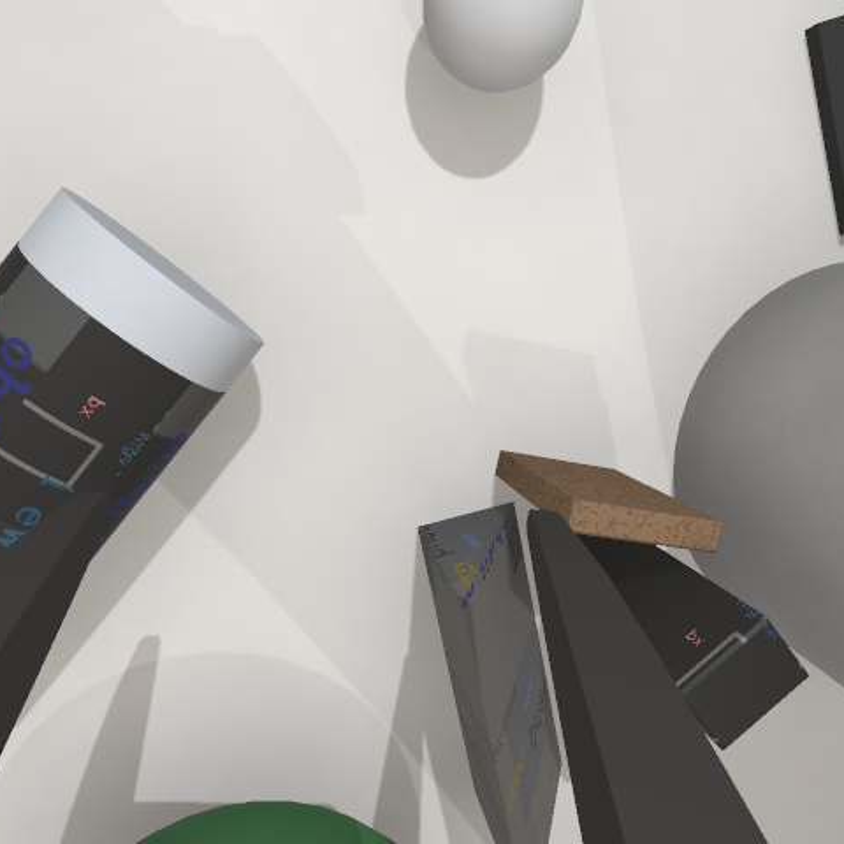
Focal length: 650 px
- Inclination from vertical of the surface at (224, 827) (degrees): 14
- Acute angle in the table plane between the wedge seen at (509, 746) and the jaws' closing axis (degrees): 75
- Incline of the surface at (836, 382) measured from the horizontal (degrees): 88
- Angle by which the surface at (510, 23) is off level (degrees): 36
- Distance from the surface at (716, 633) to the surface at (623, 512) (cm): 3
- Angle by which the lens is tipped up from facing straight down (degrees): 15
